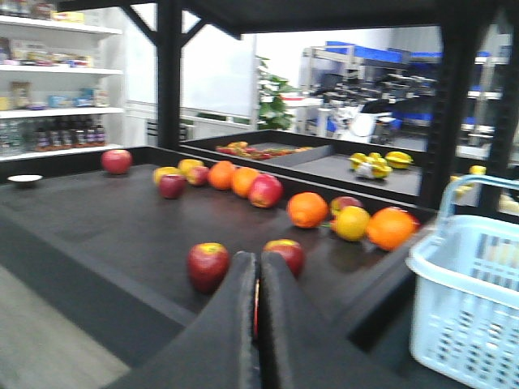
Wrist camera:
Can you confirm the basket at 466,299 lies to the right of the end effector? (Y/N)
Y
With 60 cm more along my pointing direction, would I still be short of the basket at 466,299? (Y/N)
N
